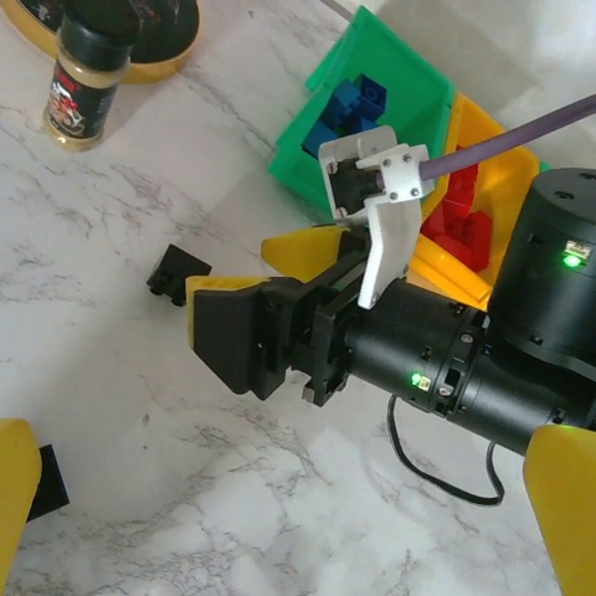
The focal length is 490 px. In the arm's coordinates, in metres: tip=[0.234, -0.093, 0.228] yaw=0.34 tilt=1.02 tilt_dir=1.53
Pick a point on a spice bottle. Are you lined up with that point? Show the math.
Spice bottle: at (97, 34)
Where the gripper would land, going straight down: (80, 478)
Gap right in the picture ≈ -0.044 m (measured parallel to the ground, though from here the point appears right of the landing spot)
Gap up in the picture ≈ 0.213 m
Picture right, in the arm's axes = (cos(yaw), sin(yaw)) = (cos(0.34), sin(0.34)) = (0.943, 0.333)
Picture up, in the arm's axes = (-sin(yaw), cos(yaw)) = (-0.333, 0.943)
Move = gap right × picture right + gap up × picture up = -0.044 × (0.943, 0.333) + 0.213 × (-0.333, 0.943) = (-0.112, 0.186) m
New position = tip + move = (0.234, -0.093) + (-0.112, 0.186) = (0.122, 0.093) m
Length of the move = √((-0.112)² + 0.186²) = 0.217 m
Lined up (within 0.02 m)? 0.217 ≥ 0.02, so no
